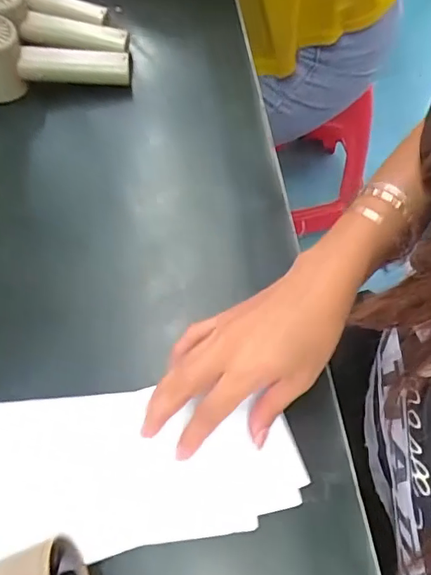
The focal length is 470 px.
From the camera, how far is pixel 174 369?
328 millimetres

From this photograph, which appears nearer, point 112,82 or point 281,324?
point 281,324

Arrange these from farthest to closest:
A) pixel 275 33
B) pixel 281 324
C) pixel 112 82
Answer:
pixel 275 33 > pixel 112 82 > pixel 281 324

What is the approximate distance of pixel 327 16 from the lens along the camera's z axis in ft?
2.838

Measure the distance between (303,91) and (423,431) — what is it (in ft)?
2.156

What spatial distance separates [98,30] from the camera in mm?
512

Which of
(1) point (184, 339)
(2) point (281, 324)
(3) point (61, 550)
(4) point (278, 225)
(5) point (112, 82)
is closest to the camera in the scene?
(3) point (61, 550)

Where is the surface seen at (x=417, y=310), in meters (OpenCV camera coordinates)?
(0.104, 0.012, 0.240)

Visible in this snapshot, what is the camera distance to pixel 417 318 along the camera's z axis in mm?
241

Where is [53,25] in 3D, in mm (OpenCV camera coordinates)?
(-171, -276, 511)

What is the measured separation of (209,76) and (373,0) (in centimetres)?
48.7

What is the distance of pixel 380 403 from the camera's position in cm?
32.0

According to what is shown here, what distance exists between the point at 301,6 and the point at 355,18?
0.123 meters

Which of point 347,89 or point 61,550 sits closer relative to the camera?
point 61,550

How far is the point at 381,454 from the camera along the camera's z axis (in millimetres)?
326

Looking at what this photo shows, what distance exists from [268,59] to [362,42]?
0.321m

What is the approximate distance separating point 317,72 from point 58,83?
1.422 feet

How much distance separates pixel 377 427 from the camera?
1.081ft

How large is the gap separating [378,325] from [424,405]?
49 mm

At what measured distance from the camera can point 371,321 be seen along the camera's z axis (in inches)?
10.31

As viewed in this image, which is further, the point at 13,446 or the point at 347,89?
the point at 347,89

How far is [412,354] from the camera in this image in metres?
0.252

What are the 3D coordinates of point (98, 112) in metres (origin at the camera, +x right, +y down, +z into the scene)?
(-0.129, -0.191, 0.525)
